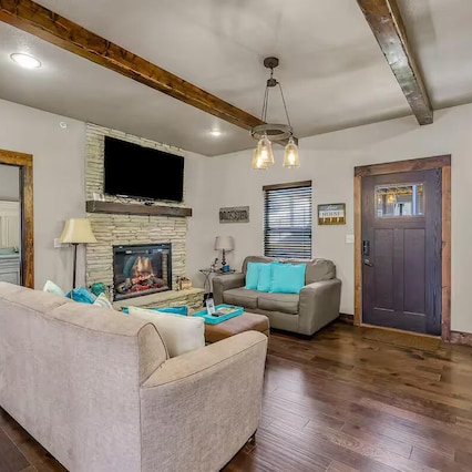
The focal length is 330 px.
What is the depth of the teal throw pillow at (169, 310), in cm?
235.7
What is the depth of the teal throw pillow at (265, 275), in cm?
450.0
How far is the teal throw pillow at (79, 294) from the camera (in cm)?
250.0
